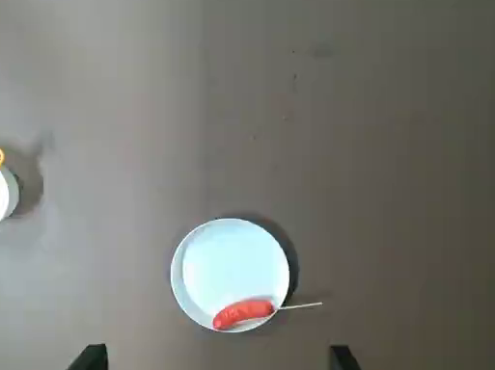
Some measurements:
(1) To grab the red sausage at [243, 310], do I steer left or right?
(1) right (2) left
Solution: (1) right
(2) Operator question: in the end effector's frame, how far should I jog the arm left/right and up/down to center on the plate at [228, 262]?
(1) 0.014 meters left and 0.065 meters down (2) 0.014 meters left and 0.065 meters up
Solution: (1) 0.014 meters left and 0.065 meters down
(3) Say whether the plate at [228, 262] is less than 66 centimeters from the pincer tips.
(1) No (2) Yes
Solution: (2) Yes
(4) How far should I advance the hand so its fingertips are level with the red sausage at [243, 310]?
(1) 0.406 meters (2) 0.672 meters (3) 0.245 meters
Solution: (1) 0.406 meters
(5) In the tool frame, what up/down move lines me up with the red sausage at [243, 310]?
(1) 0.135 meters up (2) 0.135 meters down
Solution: (2) 0.135 meters down
